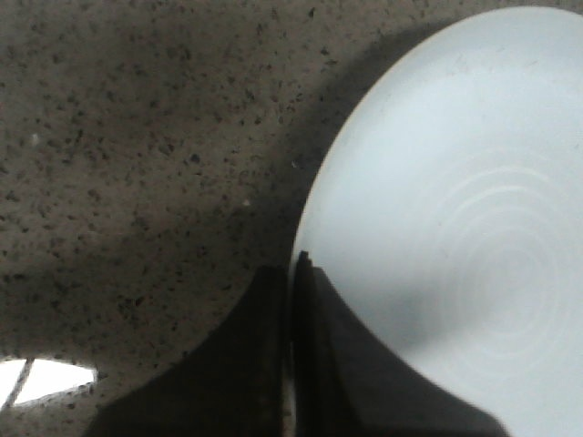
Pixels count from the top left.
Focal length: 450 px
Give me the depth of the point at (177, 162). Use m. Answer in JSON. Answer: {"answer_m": 0.139}
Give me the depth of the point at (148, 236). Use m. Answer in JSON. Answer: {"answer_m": 0.135}
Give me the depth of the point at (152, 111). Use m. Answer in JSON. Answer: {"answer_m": 0.137}
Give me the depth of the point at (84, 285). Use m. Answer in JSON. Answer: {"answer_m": 0.129}
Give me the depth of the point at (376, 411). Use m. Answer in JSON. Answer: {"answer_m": 0.060}
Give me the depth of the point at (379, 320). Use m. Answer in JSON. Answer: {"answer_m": 0.151}
